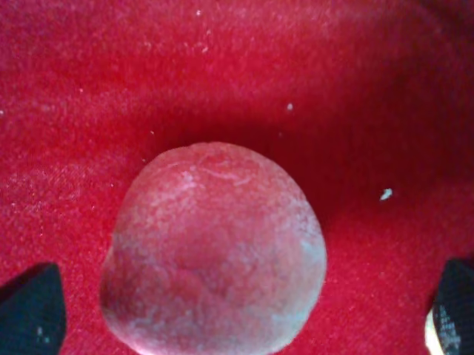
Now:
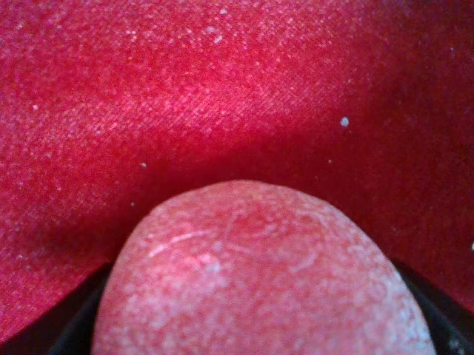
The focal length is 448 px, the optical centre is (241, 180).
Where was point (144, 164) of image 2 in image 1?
[152, 132]
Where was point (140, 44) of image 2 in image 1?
[153, 51]
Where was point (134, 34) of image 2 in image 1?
[149, 45]
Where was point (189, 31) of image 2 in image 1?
[186, 44]
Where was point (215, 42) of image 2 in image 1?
[202, 52]
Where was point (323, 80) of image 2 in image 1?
[274, 79]
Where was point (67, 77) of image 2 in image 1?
[103, 71]
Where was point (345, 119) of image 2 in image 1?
[290, 105]
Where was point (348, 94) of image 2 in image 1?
[291, 88]
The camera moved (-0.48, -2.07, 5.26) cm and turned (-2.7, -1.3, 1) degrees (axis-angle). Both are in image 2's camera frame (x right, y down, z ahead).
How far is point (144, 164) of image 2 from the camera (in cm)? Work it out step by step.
In image 1: (152, 132)
Lens distortion: small
Without the rotation = (152, 132) rotated by (2.7, 1.3, -1) degrees = (161, 112)
Parallax in y = 112 − 164 = -52 px
Pixels from centre = 112 − 180 = -68 px
Depth = (focal length × move down − pixels from centre × move ahead) / parallax = (448 × (-2.07) − (-68) × 5.26) / (-52) = (-927.36 − (-357.68)) / (-52) = -569.68 / (-52) = 11.0 cm
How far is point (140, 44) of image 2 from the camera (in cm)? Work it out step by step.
In image 1: (153, 51)
Lens distortion: small
Without the rotation = (153, 51) rotated by (2.7, 1.3, -1) degrees = (160, 30)
Parallax in x = 160 − 140 = 20 px
Pixels from centre = 160 − 241 = -81 px
Depth = (focal length × move right − pixels from centre × move ahead) / parallax = (448 × (-0.48) − (-81) × 5.26) / 20 = (-215.04 − (-426.06)) / 20 = 211.02 / 20 = 10.6 cm
